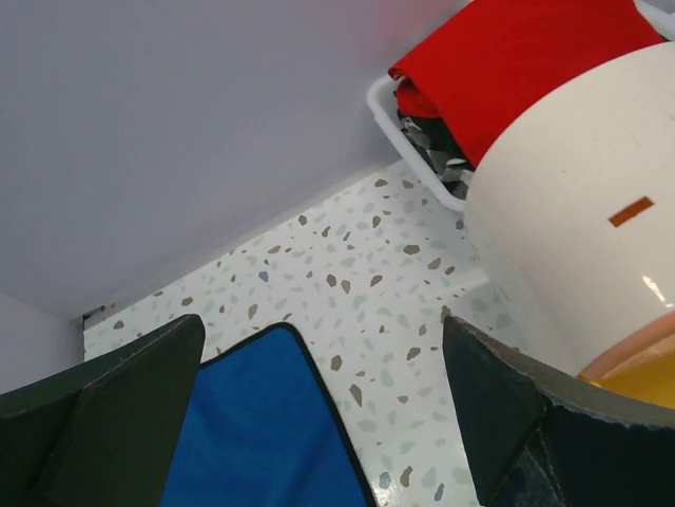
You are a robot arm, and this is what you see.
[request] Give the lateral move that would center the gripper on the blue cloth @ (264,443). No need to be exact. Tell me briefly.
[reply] Estimate: 81 millimeters left.
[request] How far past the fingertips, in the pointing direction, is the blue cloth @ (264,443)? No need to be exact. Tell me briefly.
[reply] Still 69 millimeters.
